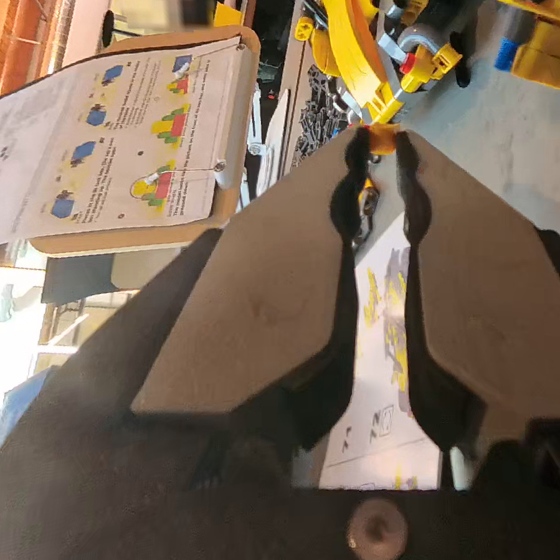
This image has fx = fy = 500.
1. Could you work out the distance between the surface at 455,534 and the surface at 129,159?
About 0.622 m, straight-line.
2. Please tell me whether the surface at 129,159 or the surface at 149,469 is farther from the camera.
Looks like the surface at 129,159.
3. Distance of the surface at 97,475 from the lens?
Roughly 0.069 m.
